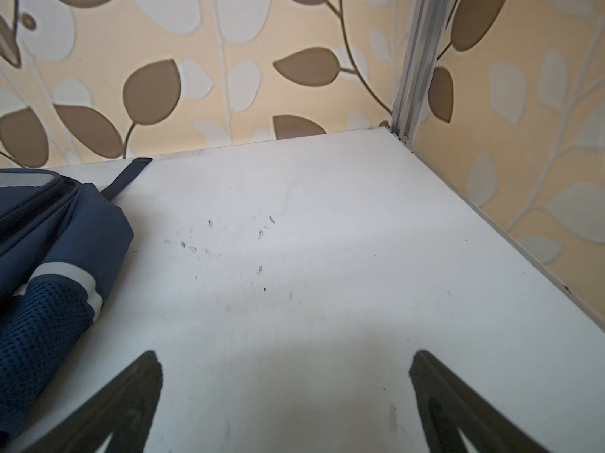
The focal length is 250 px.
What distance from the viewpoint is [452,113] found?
0.391 m

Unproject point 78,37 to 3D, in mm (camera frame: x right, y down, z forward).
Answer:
(-310, -245, 324)

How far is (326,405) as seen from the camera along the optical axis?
0.164 m

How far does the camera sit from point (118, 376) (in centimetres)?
7.8

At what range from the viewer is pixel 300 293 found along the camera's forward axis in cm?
22.1

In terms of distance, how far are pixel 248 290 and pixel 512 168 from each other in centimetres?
32.4

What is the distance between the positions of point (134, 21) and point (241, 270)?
1.191 feet

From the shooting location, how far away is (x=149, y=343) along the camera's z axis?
18.8 centimetres

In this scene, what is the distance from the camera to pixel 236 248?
258 mm

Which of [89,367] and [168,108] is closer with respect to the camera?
[89,367]

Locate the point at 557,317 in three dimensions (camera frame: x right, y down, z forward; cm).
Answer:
(19.4, 6.5, 20.8)

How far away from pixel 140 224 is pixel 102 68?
0.824 ft

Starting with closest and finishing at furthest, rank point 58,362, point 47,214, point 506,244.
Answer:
point 58,362
point 47,214
point 506,244

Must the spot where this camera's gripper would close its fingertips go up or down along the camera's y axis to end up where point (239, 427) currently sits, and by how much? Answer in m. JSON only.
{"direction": "down", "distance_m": 0.066}

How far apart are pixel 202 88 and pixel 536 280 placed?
1.544 feet

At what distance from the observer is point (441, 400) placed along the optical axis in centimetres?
7.7

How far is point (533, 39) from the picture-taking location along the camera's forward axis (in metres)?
0.267

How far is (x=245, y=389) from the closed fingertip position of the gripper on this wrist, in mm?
96

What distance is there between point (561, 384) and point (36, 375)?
32.1cm

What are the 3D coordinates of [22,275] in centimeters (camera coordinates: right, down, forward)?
(-19.8, 3.2, 16.7)

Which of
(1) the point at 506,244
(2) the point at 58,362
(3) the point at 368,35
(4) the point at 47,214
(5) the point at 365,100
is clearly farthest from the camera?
(5) the point at 365,100

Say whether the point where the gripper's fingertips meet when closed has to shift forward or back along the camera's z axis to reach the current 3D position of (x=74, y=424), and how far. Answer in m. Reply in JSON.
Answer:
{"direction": "back", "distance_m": 0.032}

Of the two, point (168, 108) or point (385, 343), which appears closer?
point (385, 343)

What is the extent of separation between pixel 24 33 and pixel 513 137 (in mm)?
630

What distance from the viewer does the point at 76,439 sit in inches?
2.47

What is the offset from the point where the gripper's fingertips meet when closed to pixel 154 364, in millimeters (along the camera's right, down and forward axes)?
(-49, 1, -2)

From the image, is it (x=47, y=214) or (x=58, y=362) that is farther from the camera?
(x=47, y=214)
